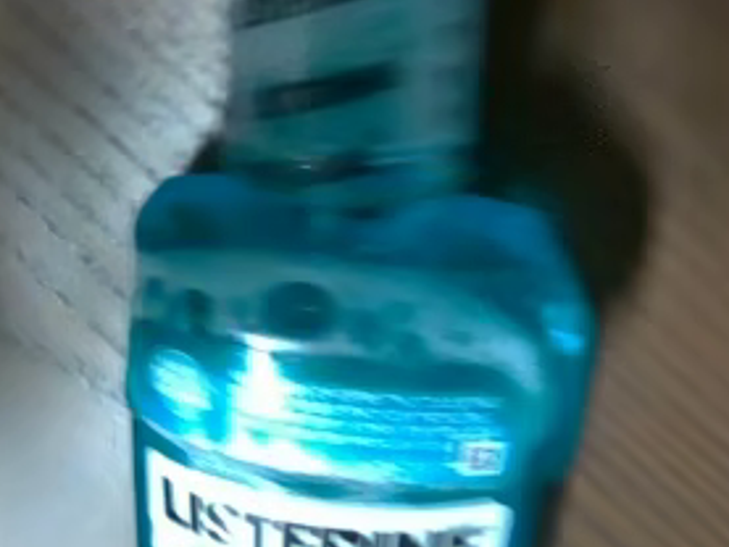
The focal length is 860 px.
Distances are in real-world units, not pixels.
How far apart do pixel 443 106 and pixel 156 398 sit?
5.9 centimetres

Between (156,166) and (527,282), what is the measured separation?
66 millimetres

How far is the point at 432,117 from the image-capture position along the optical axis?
11.3cm

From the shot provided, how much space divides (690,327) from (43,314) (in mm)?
117

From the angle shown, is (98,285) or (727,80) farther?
(98,285)

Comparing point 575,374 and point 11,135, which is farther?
point 11,135

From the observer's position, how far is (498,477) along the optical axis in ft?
0.408

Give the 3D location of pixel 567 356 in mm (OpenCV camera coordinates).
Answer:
(28, 12, 121)

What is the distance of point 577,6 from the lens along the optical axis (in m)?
0.122

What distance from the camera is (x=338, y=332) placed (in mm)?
116

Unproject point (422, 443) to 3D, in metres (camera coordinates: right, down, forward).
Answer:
(0.008, 0.024, 0.120)

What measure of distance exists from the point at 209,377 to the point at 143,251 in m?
0.022

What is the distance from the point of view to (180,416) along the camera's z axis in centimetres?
12.6

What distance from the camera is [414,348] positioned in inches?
4.58

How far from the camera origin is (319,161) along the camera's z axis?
0.114 m

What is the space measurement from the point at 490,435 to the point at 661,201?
0.045 m

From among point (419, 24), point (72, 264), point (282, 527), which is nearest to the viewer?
point (419, 24)

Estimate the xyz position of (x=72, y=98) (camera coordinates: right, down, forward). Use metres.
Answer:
(-0.049, -0.029, 0.141)

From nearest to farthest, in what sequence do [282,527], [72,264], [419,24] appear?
[419,24], [282,527], [72,264]

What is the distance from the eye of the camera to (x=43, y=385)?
171mm

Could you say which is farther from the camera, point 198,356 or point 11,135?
point 11,135

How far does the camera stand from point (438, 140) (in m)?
0.114

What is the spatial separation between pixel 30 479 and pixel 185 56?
105 mm
